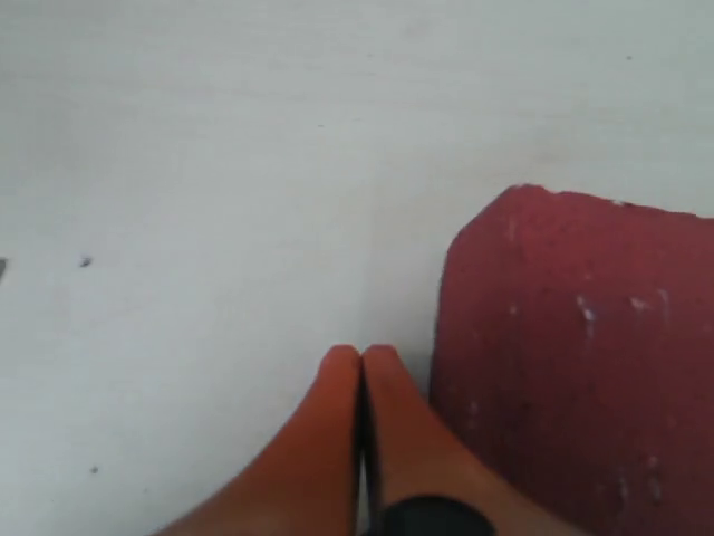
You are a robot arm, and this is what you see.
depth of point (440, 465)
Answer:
Approximately 7.3 cm.
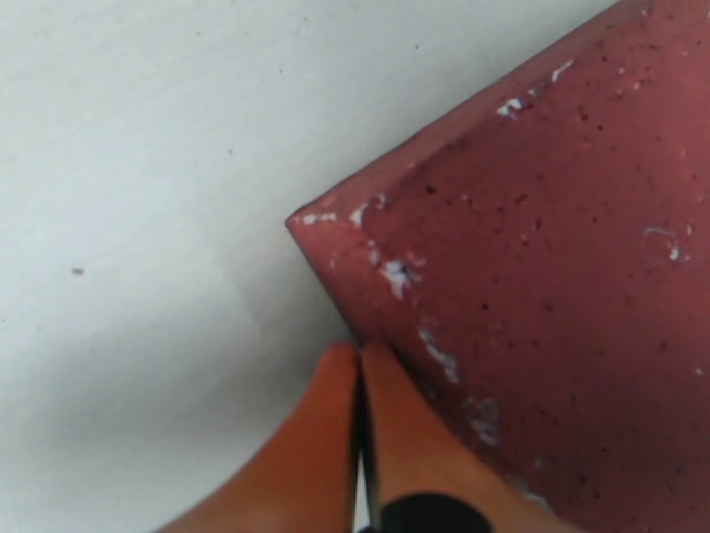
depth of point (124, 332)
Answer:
Approximately 12.6 cm.
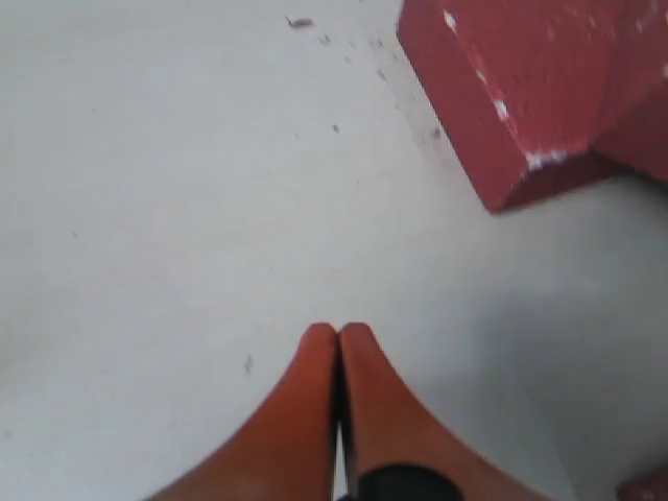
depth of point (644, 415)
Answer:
Approximately 23.0 cm.
